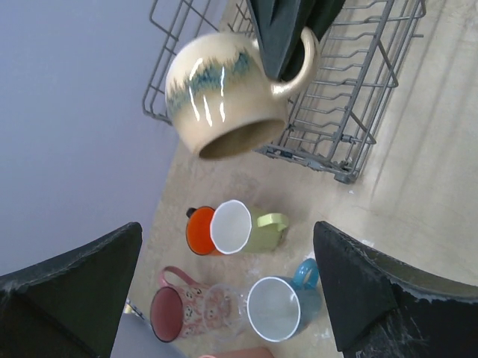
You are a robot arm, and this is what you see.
Input: If the beige mug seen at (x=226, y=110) and the orange cup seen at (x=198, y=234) were towed in a line straight toward the camera, would the orange cup be in front?
Output: No.
Input: Does the beige mug fail to be nearer the camera than the orange cup?
Output: No.
Input: If the gripper must move toward the orange cup, should it shift right or left in this view?
Output: Left.
